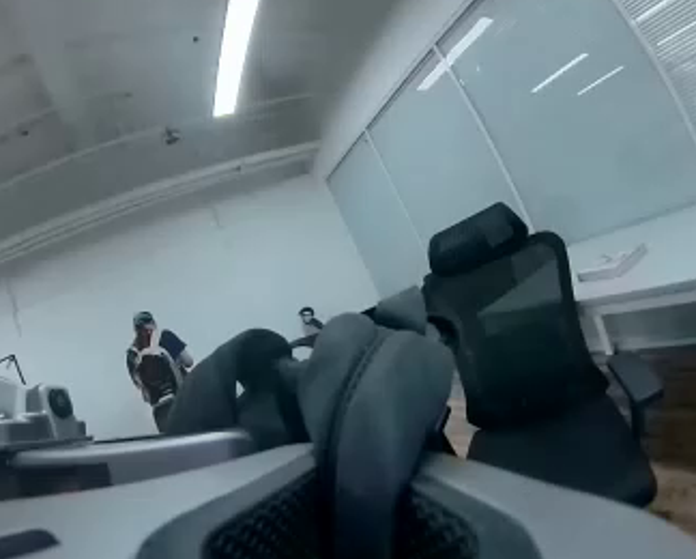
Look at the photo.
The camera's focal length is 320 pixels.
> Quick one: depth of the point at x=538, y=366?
89 centimeters
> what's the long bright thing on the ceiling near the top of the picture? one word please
light
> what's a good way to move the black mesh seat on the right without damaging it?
hold it by the sturdy backrest frame and roll it slowly, rather than tugging on the headrest.
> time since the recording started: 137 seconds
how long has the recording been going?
137 seconds
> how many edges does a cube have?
twelve edges
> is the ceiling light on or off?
the ceiling light is on.
